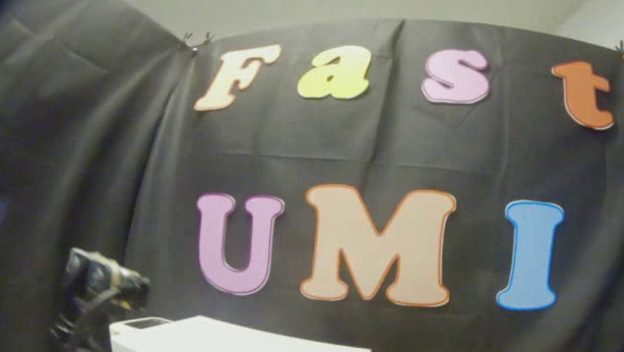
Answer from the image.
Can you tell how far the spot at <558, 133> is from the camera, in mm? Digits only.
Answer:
646
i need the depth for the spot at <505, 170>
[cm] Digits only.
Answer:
67.7
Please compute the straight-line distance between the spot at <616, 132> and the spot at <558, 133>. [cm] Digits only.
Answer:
19.6
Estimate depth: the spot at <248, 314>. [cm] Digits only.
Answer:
80.0
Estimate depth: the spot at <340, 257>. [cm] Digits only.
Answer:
75.9
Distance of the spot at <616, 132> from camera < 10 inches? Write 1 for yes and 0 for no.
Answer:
0
